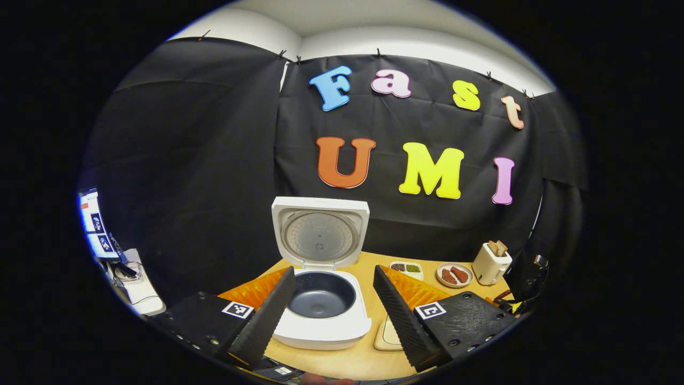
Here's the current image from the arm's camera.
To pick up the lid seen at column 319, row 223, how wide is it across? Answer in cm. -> 23.9
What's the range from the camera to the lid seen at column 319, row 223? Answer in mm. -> 420
